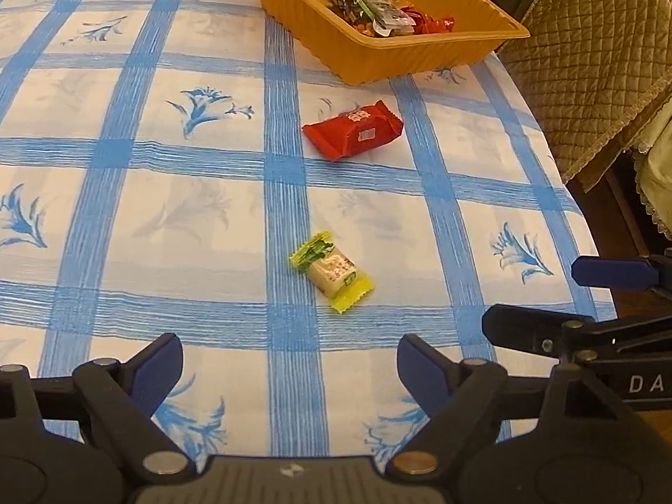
### How far back from the lens is the blue-checked cloth near 80,167 in centimetres? Just the number.
26.4

### Does a 2 centimeters opening suffice to grasp the red snack packet near 358,131 across its width?
no

### Distance from the blue-checked cloth near 80,167 to the red snack packet near 358,131 in centimetres? Just the number.
19.5

